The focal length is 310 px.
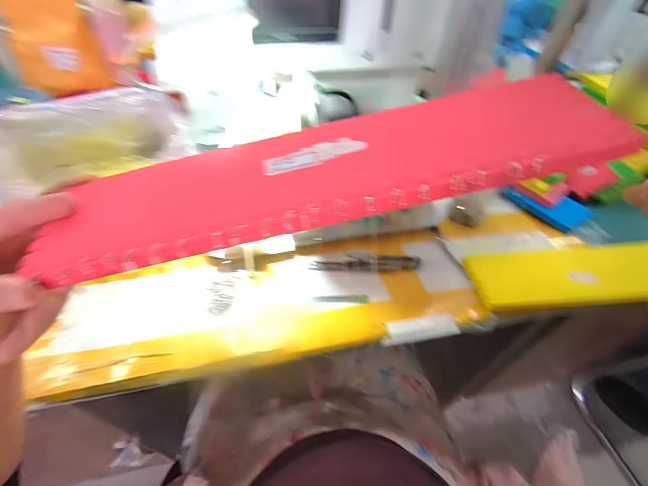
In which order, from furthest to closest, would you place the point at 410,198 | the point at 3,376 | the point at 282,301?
1. the point at 282,301
2. the point at 3,376
3. the point at 410,198

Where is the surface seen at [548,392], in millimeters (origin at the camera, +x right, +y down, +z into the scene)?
(712, 473, 1021)

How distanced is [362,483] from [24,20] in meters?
1.14

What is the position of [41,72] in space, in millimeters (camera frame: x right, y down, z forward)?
(-729, -440, 788)

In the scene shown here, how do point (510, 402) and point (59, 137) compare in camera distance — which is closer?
point (59, 137)

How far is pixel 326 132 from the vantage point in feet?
0.69

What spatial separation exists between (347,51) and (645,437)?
1.37 metres

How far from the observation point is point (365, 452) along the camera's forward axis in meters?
0.37

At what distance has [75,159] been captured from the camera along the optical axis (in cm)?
48.8

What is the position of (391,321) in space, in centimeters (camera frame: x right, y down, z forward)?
(7.9, 9.3, 37.5)

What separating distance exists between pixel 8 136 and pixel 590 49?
1.60 metres

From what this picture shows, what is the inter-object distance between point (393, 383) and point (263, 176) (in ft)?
1.60

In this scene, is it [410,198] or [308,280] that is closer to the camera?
[410,198]

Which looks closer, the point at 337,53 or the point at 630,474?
the point at 337,53

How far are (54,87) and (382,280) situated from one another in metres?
1.00

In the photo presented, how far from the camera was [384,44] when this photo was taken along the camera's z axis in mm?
409

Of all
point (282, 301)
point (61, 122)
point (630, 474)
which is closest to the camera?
point (282, 301)

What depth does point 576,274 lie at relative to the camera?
0.41 meters

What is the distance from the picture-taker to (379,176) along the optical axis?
0.569 feet

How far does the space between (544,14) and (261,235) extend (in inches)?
34.43

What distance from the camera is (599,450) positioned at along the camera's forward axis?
926mm

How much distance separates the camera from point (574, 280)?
1.356 ft

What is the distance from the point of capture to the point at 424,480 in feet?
1.10
